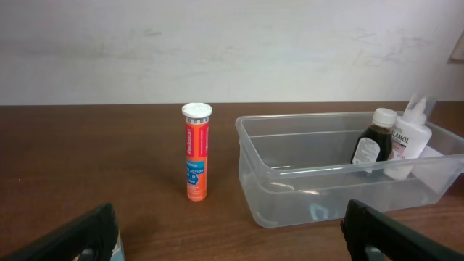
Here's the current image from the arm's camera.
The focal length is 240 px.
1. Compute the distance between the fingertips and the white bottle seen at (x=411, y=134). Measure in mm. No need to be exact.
386 millimeters.
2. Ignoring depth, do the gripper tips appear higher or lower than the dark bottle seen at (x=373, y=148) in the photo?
Lower.
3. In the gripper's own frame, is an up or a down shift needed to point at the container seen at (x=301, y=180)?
Down.
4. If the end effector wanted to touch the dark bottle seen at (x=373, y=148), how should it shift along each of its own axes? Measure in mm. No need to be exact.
Right by 221 millimeters, then down by 114 millimeters, then forward by 249 millimeters.
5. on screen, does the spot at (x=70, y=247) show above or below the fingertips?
Below.
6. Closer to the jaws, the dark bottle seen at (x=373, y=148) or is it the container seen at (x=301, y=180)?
The container.
